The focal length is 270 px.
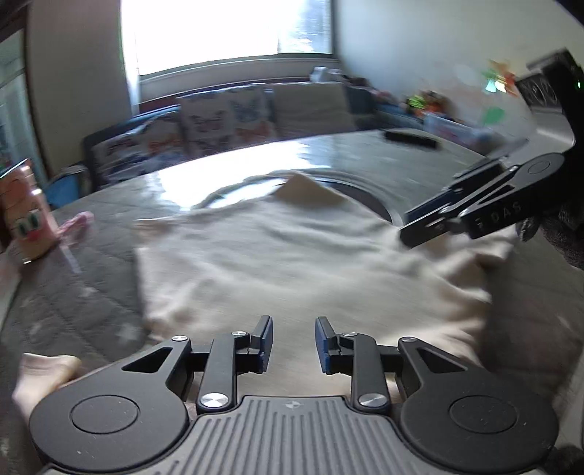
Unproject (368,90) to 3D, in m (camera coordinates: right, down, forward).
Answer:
(0.664, -1.483, 2.030)

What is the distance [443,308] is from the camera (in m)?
0.194

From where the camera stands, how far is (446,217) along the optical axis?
180mm

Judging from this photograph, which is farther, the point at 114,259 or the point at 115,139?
the point at 115,139

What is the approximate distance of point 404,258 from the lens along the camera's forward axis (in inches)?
10.12

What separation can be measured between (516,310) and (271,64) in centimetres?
289.1

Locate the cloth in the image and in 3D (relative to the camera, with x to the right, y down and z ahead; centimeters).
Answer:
[303, 190], at (1.3, -9.5, 38.4)

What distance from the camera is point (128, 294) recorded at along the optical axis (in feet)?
0.795

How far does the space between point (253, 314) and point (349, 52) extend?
311.6cm

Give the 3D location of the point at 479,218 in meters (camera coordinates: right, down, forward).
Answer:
(0.115, -0.024, 0.140)

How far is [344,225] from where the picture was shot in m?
0.323

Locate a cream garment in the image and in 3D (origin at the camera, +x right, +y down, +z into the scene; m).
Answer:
(292, 263), at (-0.002, 0.007, 0.271)

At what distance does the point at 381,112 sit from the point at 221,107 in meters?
1.332

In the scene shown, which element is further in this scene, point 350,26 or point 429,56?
point 350,26

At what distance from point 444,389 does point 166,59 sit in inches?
115.84

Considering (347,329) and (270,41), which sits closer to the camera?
(347,329)

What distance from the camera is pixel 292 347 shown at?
18.4 cm

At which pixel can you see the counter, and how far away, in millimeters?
(91,263), 284 millimeters

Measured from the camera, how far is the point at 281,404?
0.060 m

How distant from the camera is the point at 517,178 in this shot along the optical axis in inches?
5.18
